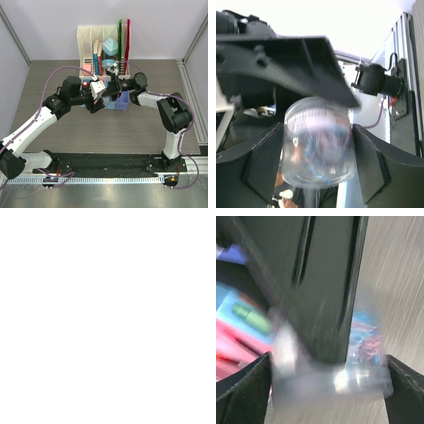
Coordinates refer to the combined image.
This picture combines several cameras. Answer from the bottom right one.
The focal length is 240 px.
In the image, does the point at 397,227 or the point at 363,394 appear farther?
the point at 397,227

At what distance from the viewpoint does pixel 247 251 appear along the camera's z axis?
0.102m

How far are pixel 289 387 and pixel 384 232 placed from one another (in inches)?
15.47

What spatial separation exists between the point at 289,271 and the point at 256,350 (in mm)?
320

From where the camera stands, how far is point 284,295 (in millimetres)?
100

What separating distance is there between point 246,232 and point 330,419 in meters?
0.323

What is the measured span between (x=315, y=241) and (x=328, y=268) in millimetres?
14

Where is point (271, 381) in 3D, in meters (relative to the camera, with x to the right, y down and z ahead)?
(-0.028, 0.035, 0.140)

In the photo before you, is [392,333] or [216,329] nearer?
[392,333]

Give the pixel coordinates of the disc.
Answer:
(368,361)

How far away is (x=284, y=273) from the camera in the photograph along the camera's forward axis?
10.2 centimetres

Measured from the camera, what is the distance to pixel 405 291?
0.403m

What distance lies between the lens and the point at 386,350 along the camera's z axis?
1.245 ft

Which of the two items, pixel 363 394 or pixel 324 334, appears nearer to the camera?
pixel 324 334

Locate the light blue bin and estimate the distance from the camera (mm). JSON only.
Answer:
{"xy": [217, 296], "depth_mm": 420}

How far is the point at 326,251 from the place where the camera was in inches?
4.17

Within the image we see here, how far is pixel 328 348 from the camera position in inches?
3.76

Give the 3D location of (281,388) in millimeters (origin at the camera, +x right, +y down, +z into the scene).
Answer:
(-20, 36, 126)

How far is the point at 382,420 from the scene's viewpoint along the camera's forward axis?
1.155 ft
